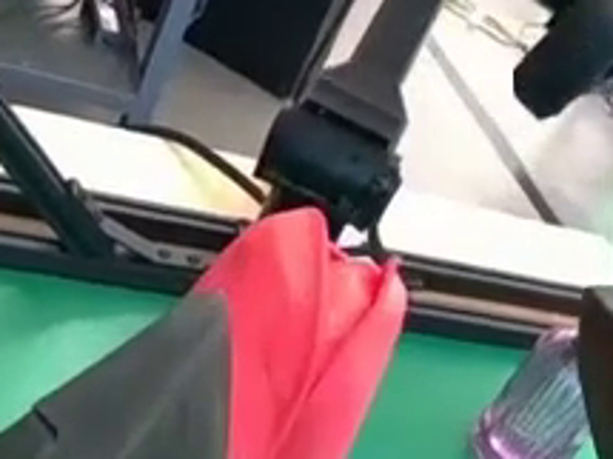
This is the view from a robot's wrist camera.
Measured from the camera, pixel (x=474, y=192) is 289.5 centimeters away.
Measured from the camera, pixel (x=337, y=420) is 14.7 centimeters away.
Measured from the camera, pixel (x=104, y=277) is 62.2 centimeters away.
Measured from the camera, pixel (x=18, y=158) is 55.1 centimeters away.
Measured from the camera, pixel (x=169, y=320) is 9.4 centimeters away.
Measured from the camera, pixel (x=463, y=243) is 83.1 centimeters away.
